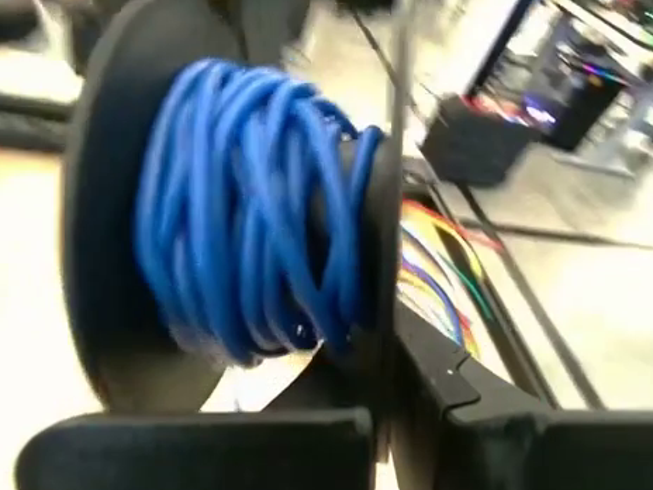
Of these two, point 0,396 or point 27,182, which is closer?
point 0,396

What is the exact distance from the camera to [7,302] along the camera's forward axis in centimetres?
32.6

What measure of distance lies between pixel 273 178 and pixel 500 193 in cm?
246.5

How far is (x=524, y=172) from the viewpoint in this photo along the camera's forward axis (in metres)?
2.632

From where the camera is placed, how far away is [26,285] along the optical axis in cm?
33.9

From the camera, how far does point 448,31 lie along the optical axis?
4047 mm

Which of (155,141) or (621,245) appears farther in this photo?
(621,245)

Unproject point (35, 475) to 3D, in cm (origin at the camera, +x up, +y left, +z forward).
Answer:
(-1.8, 2.2, 3.5)

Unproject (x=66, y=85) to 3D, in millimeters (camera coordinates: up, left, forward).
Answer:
(184, 300, 521)

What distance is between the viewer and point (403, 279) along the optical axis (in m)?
0.459

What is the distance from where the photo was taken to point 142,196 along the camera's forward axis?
76 mm

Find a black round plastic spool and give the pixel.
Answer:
(103, 218)

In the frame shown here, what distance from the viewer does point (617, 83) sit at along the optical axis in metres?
2.741

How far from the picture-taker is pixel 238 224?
0.078m

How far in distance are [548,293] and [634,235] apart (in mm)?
1047

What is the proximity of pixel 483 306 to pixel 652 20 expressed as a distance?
3406 mm

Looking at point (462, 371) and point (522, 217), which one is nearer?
point (462, 371)

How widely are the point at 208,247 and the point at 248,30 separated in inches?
3.99
